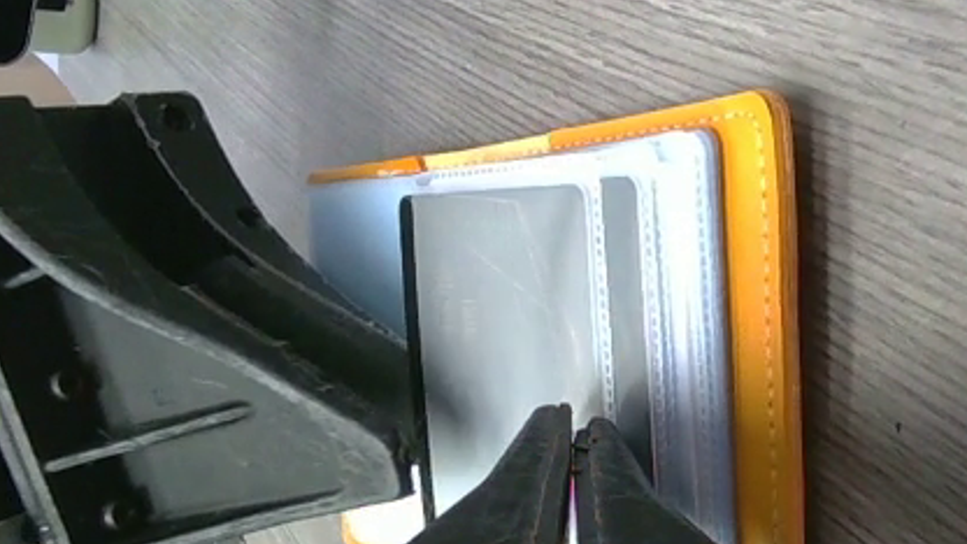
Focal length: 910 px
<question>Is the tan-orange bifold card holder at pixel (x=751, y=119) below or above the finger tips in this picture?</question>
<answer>above</answer>
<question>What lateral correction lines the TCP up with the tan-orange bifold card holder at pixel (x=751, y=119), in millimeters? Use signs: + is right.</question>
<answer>25</answer>
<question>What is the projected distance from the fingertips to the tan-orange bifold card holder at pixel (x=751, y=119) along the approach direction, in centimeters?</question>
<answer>2.1</answer>
